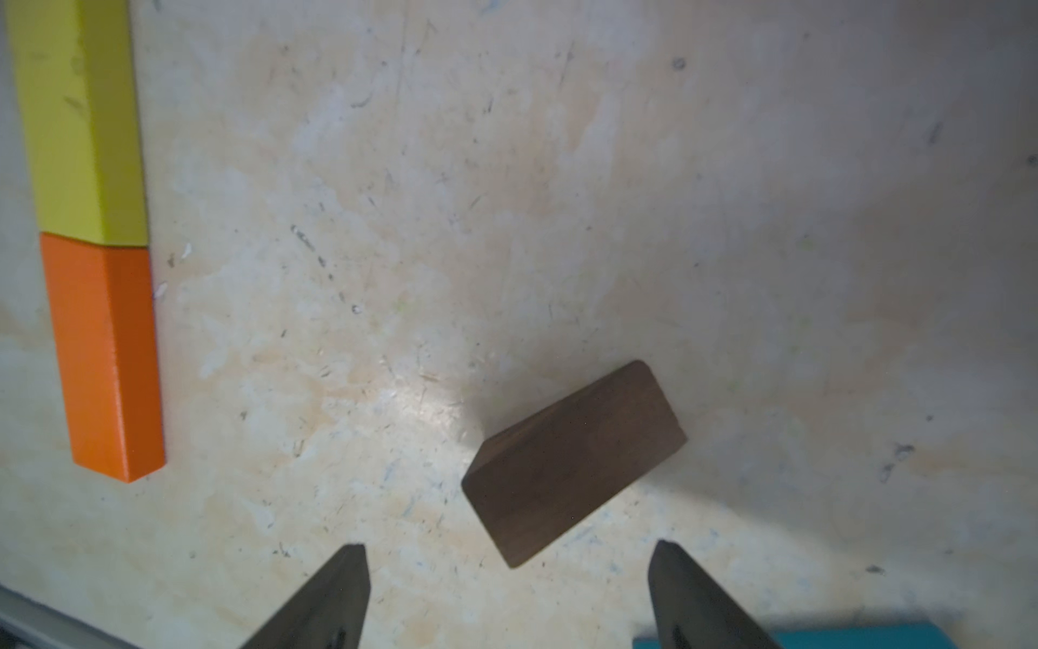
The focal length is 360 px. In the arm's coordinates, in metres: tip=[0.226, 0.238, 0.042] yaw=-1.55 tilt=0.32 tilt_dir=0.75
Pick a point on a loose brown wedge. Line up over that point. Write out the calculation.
Loose brown wedge: pixel (573, 460)
Spot straight below the gripper: (516, 545)
Gap right in the picture ≈ 0.014 m
Gap up in the picture ≈ 0.021 m
Picture right, in the arm's axes = (cos(yaw), sin(yaw)) = (cos(-1.55), sin(-1.55)) = (0.021, -1.000)
Picture up, in the arm's axes = (-sin(yaw), cos(yaw)) = (1.000, 0.021)
Move = gap right × picture right + gap up × picture up = 0.014 × (0.021, -1.000) + 0.021 × (1.000, 0.021) = (0.021, -0.014) m
New position = tip + move = (0.226, 0.238) + (0.021, -0.014) = (0.247, 0.224) m
Distance to move = √(0.021² + (-0.014)²) = 0.025 m
Lined up before moving (within 0.02 m)? 0.025 ≥ 0.02, so no
